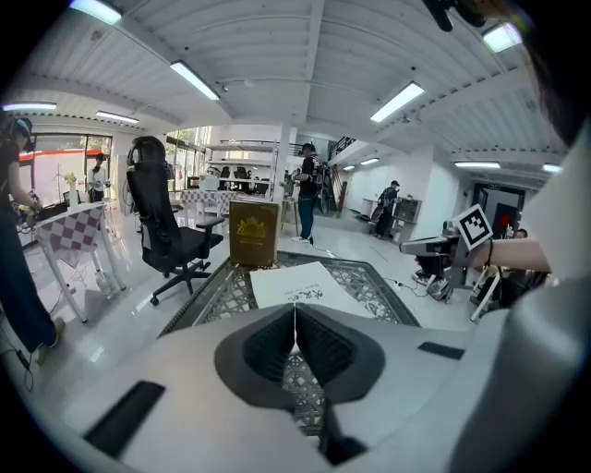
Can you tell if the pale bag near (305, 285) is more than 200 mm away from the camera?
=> Yes.
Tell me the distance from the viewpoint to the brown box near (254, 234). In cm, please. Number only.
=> 44.6
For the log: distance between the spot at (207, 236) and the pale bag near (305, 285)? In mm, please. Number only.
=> 834
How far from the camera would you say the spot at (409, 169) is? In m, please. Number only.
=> 3.266
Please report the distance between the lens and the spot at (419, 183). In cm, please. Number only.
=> 291.2
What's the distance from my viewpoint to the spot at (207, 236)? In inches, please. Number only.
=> 35.4
